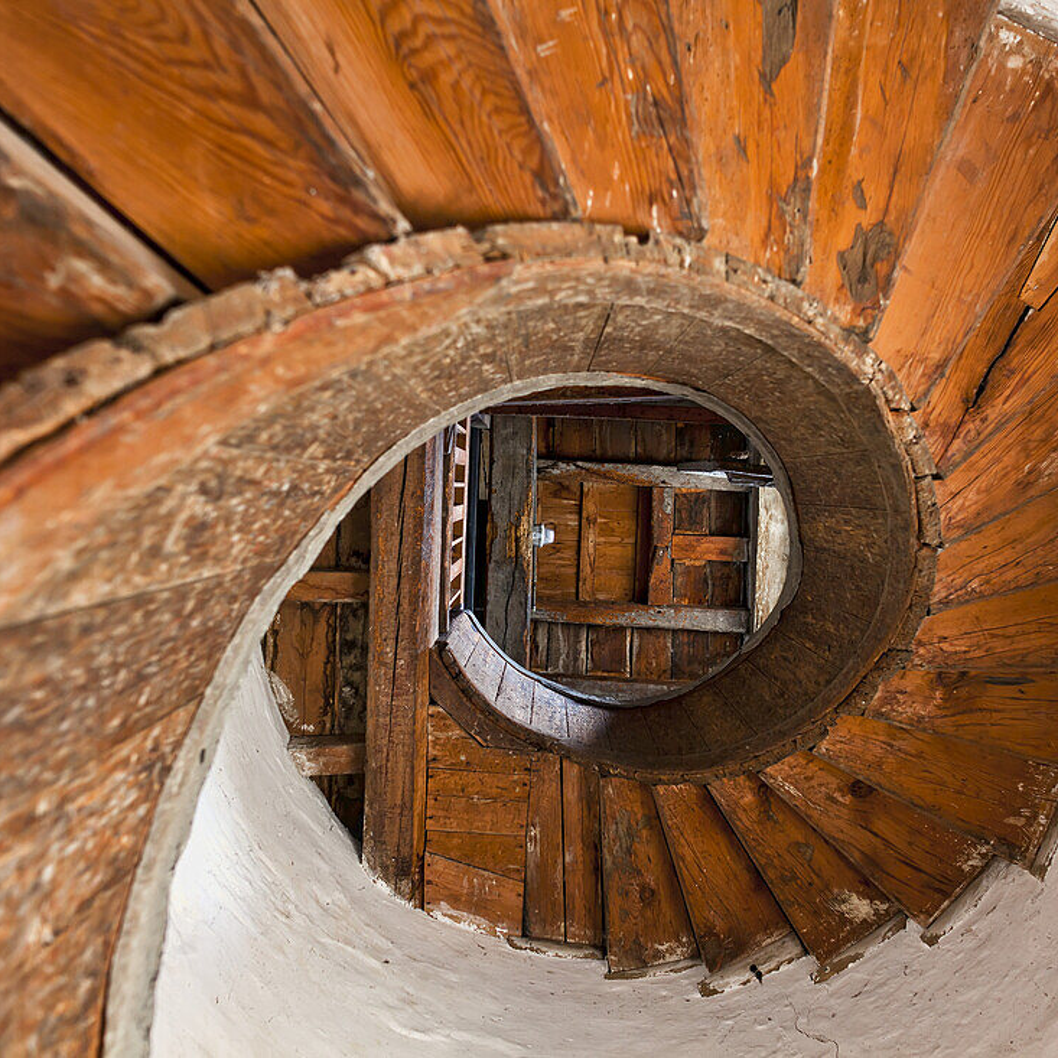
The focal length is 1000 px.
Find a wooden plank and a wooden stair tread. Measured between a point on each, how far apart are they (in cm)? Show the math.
Wooden plank: pixel (400, 667), depth ≈ 391.2 cm
Wooden stair tread: pixel (803, 871), depth ≈ 348.6 cm
Difference in the image plane ≈ 163.2 cm
Depth difference = 391.2 − 348.6 = 42.6 cm
Total distance = √(difference in the image plane² + depth difference²) = √(163.2² + 42.6²) = 168.7 cm
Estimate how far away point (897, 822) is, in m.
3.313
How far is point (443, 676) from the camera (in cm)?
397.1
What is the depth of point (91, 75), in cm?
163.3
